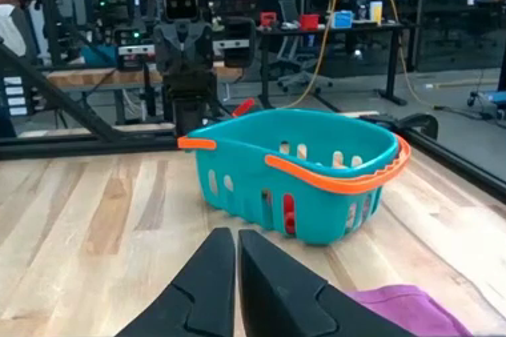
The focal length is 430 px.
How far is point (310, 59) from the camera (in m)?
4.942
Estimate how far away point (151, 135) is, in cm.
79.1
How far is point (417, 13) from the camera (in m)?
4.543
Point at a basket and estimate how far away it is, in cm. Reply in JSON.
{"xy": [296, 165], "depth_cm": 40.1}
